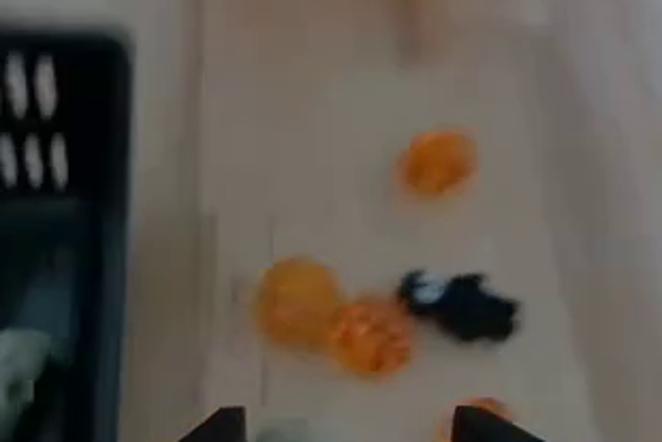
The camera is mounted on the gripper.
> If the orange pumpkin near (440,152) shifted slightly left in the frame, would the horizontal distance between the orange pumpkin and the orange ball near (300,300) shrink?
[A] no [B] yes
[B] yes
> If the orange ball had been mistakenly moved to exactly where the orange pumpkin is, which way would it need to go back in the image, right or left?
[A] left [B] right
[A] left
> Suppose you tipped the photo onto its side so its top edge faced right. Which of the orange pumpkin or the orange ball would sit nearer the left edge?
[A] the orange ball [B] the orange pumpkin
[A] the orange ball
